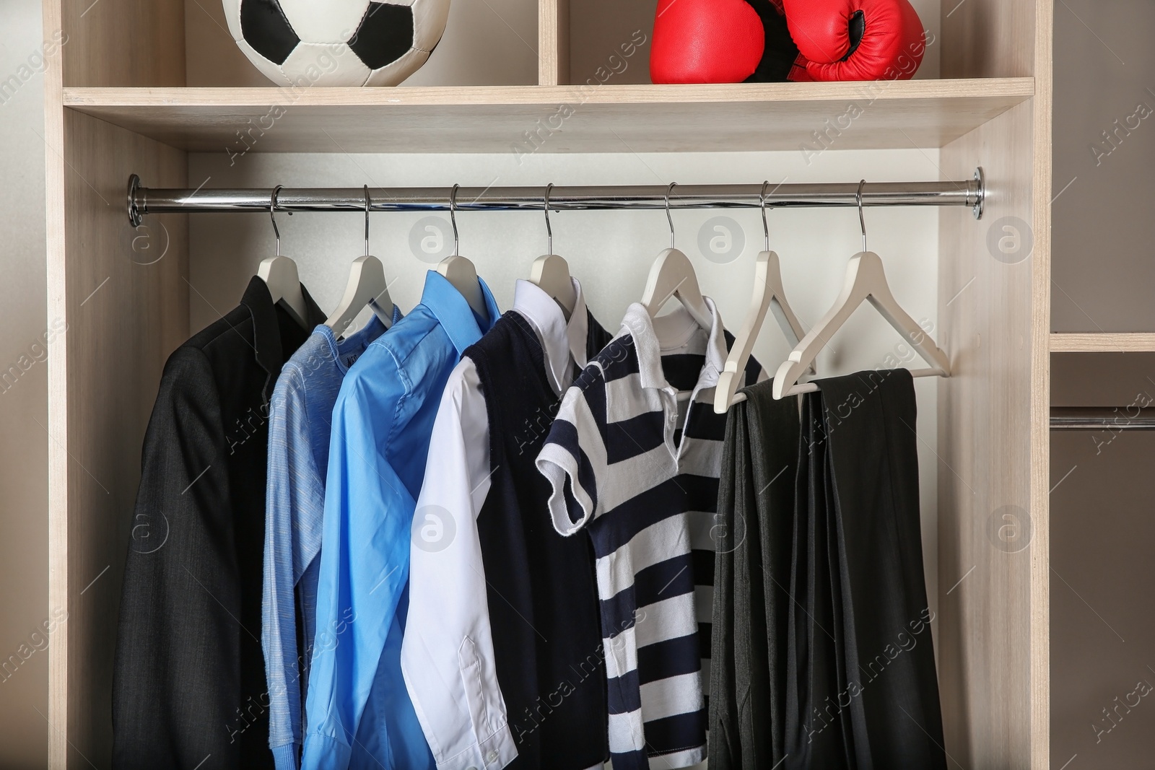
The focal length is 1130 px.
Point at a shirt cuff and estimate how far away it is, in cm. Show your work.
Position in the image: (564, 490)
Endpoints: (550, 444), (577, 531)
Apparent size = √((577 - 550)² + (531 - 444)²) = 91 px
Physical size ≈ 8.6 cm
Depth = focal length · physical size / apparent size = 1130 · 8.6 / 91 = 106.8 cm
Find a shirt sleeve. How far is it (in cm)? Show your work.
Position in the image: (577, 452)
Endpoints: (566, 535), (588, 366)
Apparent size = √((588 - 566)² + (535 - 366)²) = 170 px
Physical size ≈ 16.4 cm
Depth = focal length · physical size / apparent size = 1130 · 16.4 / 170 = 109.0 cm
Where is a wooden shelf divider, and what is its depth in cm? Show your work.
Position in the image: (542, 115)
Endpoints: (63, 102), (1034, 88)
Apparent size = √((1034 - 63)² + (102 - 88)²) = 971 px
Physical size ≈ 98.1 cm
Depth = focal length · physical size / apparent size = 1130 · 98.1 / 971 = 114.2 cm
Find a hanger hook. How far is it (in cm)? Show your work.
Position in the image: (860, 211)
Endpoints: (860, 181), (864, 250)
Apparent size = √((864 - 860)² + (250 - 181)²) = 69 px
Physical size ≈ 7.5 cm
Depth = focal length · physical size / apparent size = 1130 · 7.5 / 69 = 122.8 cm
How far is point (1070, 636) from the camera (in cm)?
136.4
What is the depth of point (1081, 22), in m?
1.14
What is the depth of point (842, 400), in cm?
115.2
